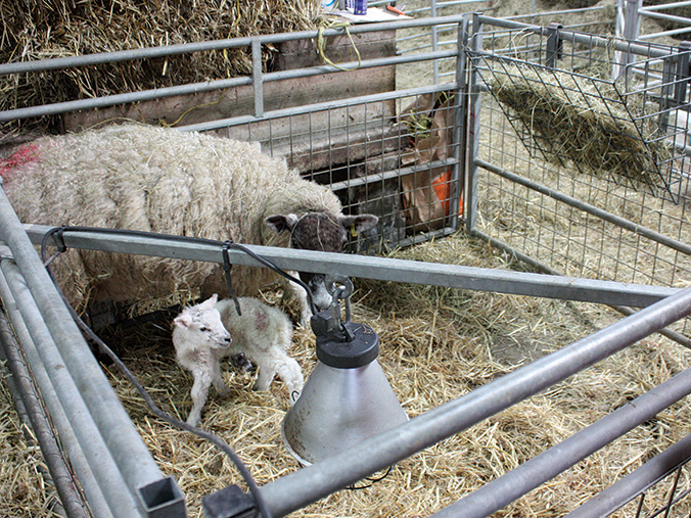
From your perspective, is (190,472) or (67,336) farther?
(190,472)

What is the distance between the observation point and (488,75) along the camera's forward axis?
5.19 metres

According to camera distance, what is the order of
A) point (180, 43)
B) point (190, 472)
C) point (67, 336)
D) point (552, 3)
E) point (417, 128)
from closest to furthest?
point (67, 336)
point (190, 472)
point (180, 43)
point (417, 128)
point (552, 3)

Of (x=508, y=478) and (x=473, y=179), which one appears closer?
(x=508, y=478)

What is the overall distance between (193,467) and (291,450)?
2090 mm

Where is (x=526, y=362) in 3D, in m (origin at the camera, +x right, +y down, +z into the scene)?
(1.15, 0.66, 4.11)

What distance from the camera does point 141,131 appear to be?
3.93 metres

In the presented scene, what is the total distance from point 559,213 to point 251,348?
354 centimetres

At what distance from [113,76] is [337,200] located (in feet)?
5.42

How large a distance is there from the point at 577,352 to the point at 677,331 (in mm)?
3446

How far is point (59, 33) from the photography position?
419cm

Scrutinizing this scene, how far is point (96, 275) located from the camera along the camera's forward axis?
383 cm

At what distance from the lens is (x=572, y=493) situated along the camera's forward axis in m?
3.10

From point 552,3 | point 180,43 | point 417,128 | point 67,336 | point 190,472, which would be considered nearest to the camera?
point 67,336

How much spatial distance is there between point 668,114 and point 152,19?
324 centimetres

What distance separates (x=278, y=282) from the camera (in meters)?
4.44

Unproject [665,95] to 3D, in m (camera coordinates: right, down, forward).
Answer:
(1.84, -0.94, 3.67)

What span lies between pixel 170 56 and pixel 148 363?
2.03m

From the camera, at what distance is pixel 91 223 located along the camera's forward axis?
3.56 metres

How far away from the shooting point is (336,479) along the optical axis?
1.04 m

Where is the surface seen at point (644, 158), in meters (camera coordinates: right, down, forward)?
(1.74, -0.58, 3.72)

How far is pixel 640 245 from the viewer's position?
5.40 m

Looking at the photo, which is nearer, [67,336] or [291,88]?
[67,336]
